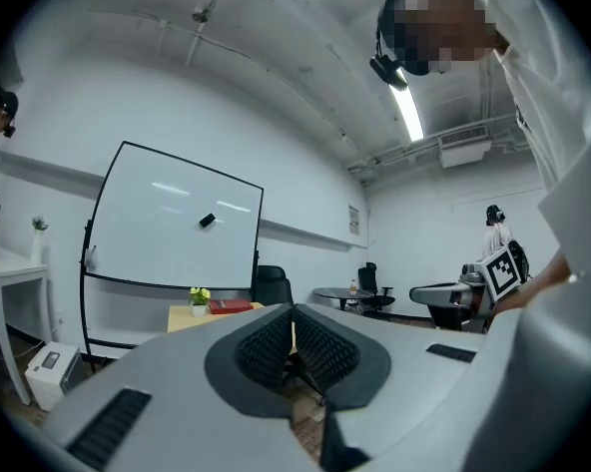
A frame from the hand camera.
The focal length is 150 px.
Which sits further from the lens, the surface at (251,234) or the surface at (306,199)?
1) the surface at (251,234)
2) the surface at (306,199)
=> 2
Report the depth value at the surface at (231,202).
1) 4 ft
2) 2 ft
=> 1
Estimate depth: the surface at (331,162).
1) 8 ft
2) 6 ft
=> 1
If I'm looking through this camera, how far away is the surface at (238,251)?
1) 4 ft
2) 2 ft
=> 1
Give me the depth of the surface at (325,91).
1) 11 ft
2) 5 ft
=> 2
